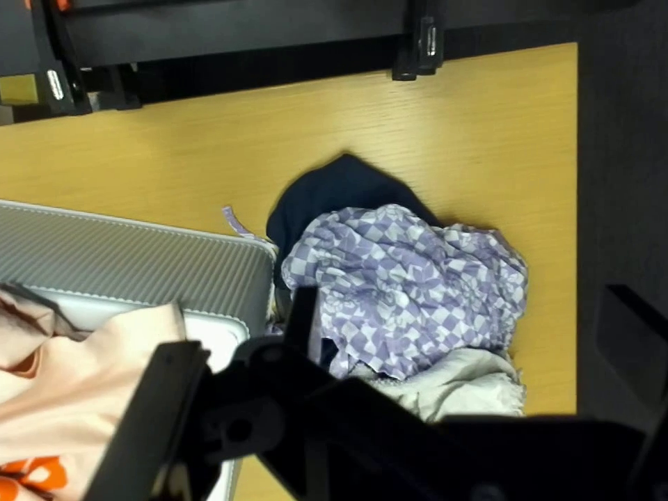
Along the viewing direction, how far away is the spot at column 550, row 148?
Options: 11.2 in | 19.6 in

19.6 in

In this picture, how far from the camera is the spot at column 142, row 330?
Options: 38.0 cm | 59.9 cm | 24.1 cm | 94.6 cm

38.0 cm

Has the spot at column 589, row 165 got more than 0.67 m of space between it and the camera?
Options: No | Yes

Yes

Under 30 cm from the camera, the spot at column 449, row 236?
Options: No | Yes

No

